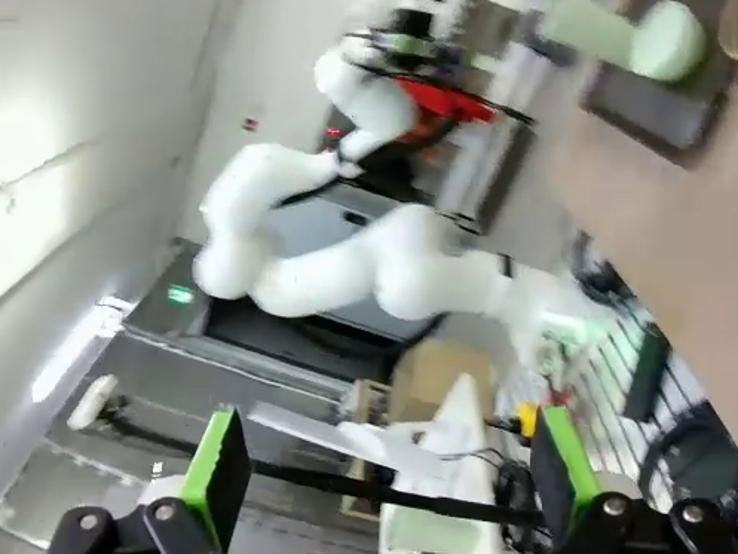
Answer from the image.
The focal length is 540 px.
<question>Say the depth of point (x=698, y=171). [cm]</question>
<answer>51.4 cm</answer>
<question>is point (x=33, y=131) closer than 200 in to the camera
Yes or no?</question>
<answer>Yes</answer>
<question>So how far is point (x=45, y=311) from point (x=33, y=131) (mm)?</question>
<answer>1185 mm</answer>
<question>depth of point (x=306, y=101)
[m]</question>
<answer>4.602 m</answer>
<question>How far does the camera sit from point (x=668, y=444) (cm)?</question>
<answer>59.1 cm</answer>
